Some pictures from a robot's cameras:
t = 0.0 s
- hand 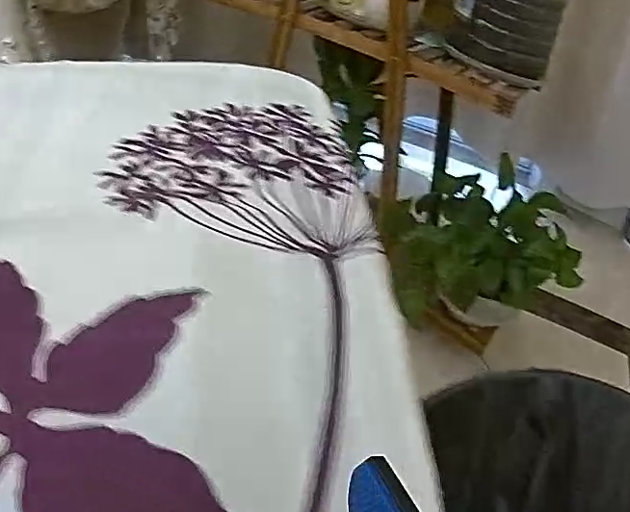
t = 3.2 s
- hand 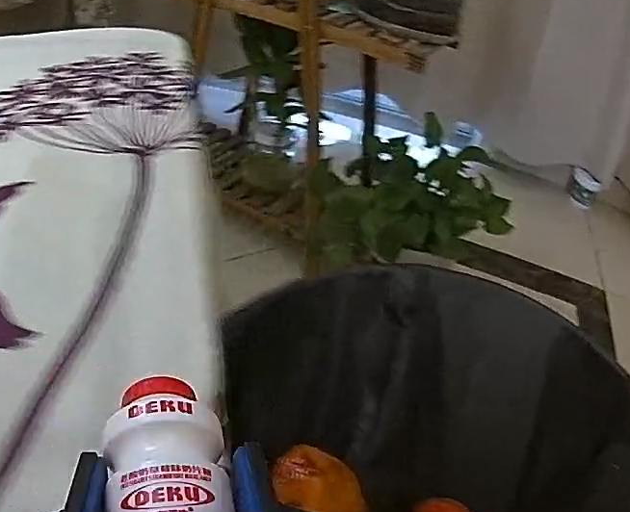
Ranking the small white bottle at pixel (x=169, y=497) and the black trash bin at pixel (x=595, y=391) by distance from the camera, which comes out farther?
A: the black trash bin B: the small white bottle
A
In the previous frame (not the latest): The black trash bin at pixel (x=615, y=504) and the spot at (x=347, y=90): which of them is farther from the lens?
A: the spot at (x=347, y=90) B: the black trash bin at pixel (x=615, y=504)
A
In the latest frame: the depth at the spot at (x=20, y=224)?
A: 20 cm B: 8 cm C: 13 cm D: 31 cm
A
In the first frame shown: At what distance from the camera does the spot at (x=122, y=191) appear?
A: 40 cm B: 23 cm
B
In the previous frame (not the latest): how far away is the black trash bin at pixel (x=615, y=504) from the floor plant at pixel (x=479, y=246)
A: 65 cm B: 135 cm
A
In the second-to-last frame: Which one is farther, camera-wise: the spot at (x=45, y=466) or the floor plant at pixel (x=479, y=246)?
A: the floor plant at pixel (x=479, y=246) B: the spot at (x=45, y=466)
A
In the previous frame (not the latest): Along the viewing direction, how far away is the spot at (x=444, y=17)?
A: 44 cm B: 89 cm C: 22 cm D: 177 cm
B
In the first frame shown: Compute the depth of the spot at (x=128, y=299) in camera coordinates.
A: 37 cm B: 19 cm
B
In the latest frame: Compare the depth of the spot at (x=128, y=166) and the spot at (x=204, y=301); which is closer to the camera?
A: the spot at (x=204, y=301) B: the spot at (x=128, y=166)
A
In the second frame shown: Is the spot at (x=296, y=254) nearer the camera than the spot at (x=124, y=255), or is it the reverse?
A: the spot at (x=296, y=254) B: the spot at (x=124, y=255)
B
